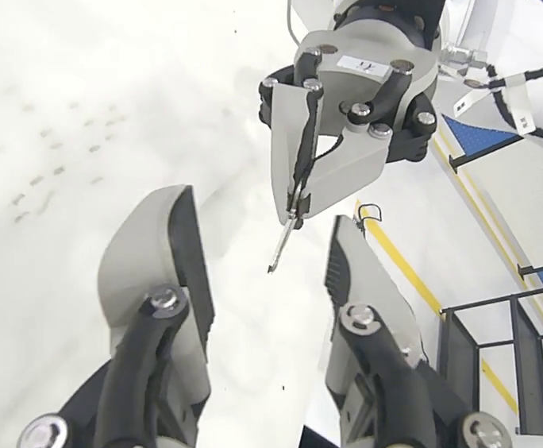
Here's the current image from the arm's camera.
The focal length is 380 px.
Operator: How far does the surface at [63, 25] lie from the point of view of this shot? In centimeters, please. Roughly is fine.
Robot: It's 26 cm away.
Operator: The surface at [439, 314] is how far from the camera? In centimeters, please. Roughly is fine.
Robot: Roughly 223 cm from the viewpoint.
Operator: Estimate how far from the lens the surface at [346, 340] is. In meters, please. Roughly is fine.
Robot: About 0.08 m.
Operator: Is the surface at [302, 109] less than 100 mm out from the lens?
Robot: no
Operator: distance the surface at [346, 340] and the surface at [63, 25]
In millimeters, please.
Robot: Looks like 287 mm.
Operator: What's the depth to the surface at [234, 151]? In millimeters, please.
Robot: Depth: 355 mm.
